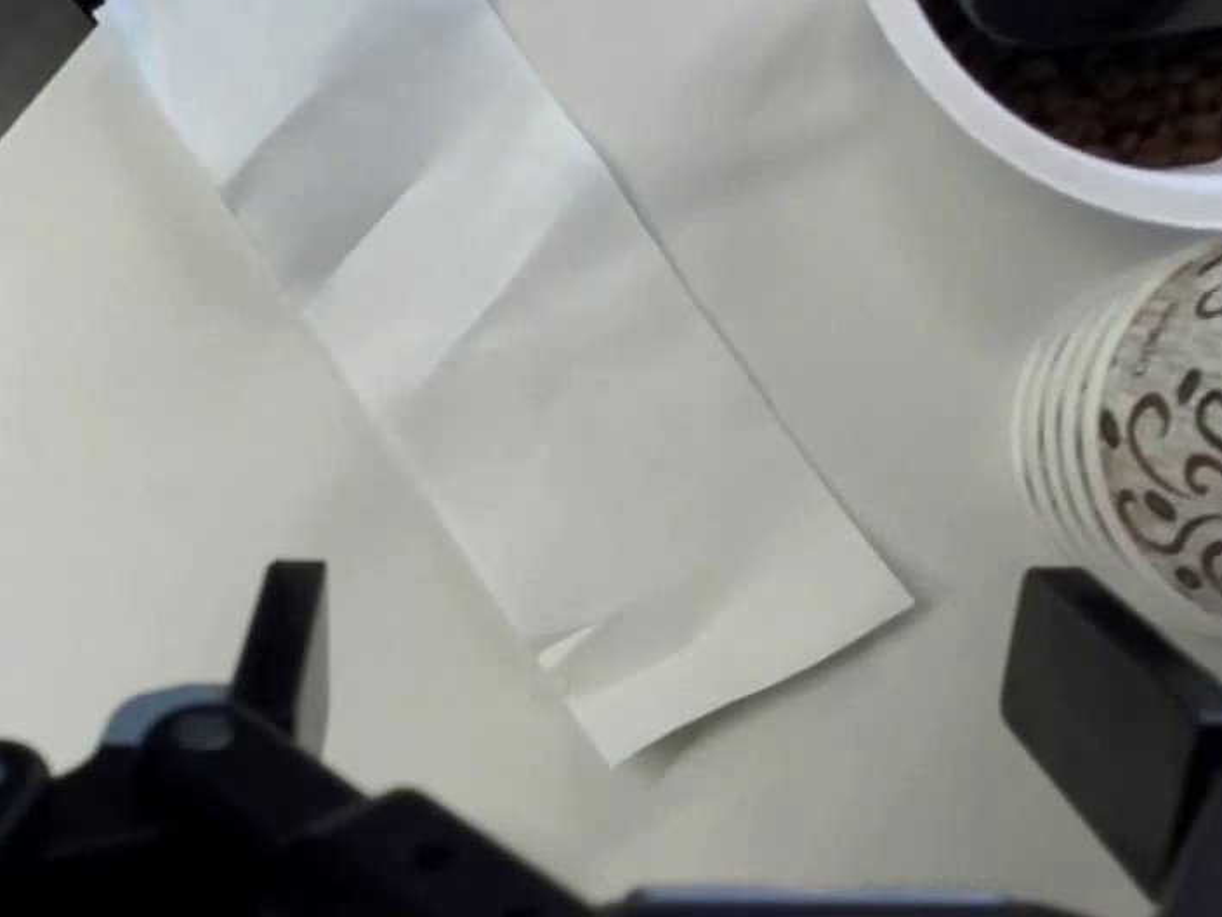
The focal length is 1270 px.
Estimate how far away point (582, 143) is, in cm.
31.3
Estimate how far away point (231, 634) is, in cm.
31.3
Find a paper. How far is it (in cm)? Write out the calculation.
Pixel: (681, 568)
Endpoints: (362, 402), (634, 212)
Size in pixels = √((634 − 362)² + (402 − 212)²) = 332 px
True size ≈ 8.1 cm
Depth = focal length × true size ÷ size in pixels = 1270 × 8.1 ÷ 332 = 31.0 cm
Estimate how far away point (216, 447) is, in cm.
31.5
